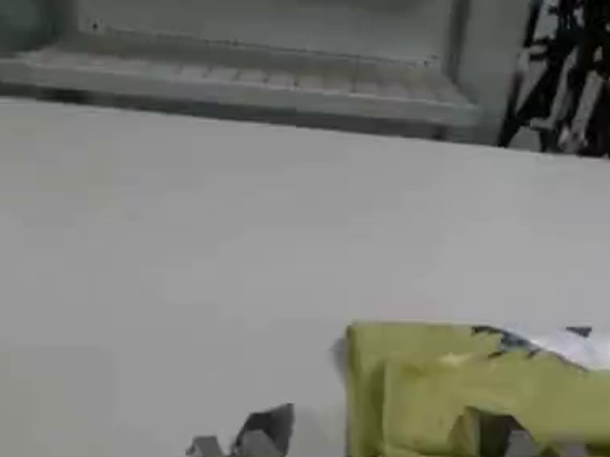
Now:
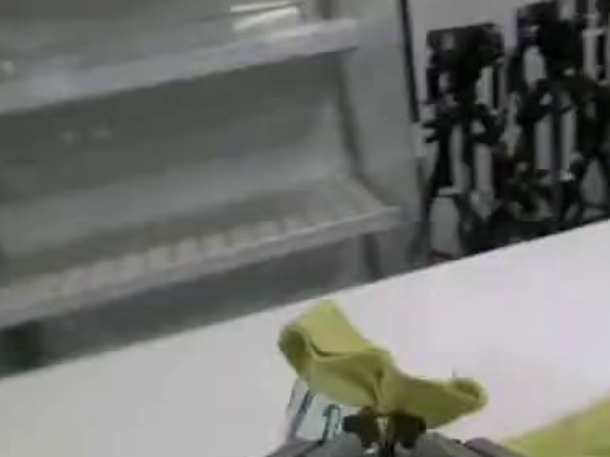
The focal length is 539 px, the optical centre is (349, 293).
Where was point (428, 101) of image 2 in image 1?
[555, 9]
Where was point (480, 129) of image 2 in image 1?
[600, 57]
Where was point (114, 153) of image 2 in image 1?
out of view
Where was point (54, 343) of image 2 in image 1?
hidden
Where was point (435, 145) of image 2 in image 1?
[542, 63]
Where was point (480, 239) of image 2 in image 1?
hidden
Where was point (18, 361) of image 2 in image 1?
hidden
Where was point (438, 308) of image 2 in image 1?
[483, 177]
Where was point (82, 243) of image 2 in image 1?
[153, 41]
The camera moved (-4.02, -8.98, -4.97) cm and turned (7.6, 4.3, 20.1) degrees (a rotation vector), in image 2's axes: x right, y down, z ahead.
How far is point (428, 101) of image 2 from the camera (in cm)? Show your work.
Same point in image 1: (555, 9)
Lens distortion: small
With the camera's turn undone = (555, 9) rotated by (-7.6, -4.3, -20.1) degrees = (411, 56)
Shift in y = 56 - 101 = -45 px
Pixels from centre = 56 - 293 = -237 px
Depth = (focal length * move down - pixels from centre * move ahead) / shift = (539 * (-8.98) - (-237) * (-4.97)) / (-45) = (-4840.22 - 1177.89) / (-45) = -6018.11 / (-45) = 133.7 cm
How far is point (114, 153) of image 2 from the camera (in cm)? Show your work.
Same point in image 1: out of view, so can't triangulate
Depth by eye ~ 128.3 cm
